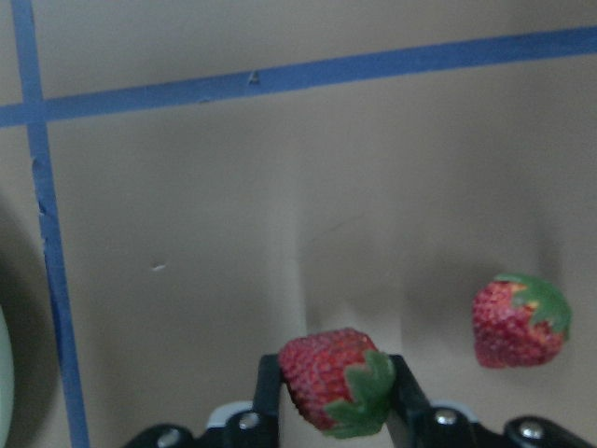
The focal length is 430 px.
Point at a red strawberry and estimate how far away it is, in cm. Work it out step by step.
Pixel: (339, 378)
Endpoints: (291, 397), (393, 371)
Size in the image = √((393 − 291)² + (397 − 371)²) = 105 px
Real size ≈ 3.3 cm
Depth = focal length × real size ÷ size in the image = 430 × 3.3 ÷ 105 = 13.5 cm
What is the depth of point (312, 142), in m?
0.172
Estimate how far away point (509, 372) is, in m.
0.172
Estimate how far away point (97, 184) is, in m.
0.188
